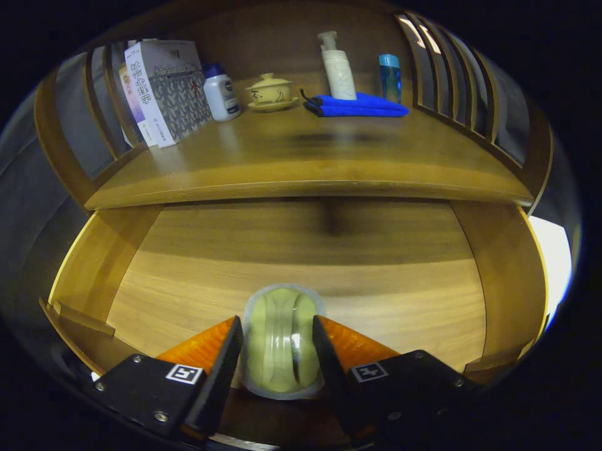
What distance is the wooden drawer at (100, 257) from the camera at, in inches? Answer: 6.6
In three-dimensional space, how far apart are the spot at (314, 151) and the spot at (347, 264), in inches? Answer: 4.9
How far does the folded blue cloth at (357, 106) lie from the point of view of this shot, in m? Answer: 0.231
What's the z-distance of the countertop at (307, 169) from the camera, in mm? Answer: 140
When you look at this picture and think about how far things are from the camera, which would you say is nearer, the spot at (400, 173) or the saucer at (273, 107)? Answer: spot at (400, 173)
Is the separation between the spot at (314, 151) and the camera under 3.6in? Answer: nope
